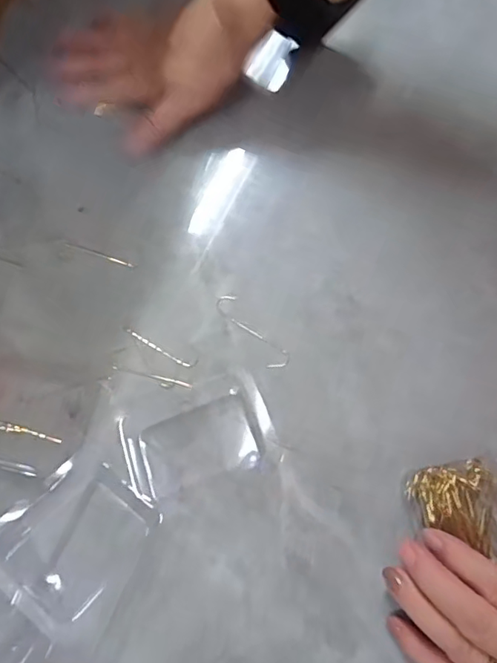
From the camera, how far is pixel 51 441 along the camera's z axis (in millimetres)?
351

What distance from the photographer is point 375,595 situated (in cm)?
31.4

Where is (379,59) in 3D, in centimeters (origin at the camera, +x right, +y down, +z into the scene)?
(10.1, -21.0, 42.0)

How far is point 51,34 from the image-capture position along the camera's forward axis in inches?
17.13

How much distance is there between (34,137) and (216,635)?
368 mm

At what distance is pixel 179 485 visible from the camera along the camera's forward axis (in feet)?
1.110

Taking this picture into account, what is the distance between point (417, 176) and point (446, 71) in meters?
0.099

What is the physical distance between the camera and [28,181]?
40.7cm

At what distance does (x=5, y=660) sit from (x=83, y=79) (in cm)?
39.6

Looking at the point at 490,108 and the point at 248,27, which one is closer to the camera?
the point at 248,27

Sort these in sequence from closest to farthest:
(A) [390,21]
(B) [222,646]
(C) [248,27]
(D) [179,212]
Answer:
(B) [222,646], (C) [248,27], (D) [179,212], (A) [390,21]

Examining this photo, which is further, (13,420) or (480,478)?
(13,420)

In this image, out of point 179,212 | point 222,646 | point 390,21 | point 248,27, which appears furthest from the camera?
point 390,21

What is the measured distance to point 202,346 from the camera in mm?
363

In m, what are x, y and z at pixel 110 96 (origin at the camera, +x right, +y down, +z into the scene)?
(-0.101, -0.173, 0.401)

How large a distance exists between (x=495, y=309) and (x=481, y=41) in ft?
0.737

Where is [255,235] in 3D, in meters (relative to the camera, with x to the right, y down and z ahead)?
(0.005, -0.068, 0.386)

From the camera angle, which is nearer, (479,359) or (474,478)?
(474,478)

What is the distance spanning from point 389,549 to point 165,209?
266mm

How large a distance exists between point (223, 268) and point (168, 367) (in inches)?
3.08

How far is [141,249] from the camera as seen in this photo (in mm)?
385

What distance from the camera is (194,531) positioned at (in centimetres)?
33.1

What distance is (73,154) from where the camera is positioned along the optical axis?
405mm
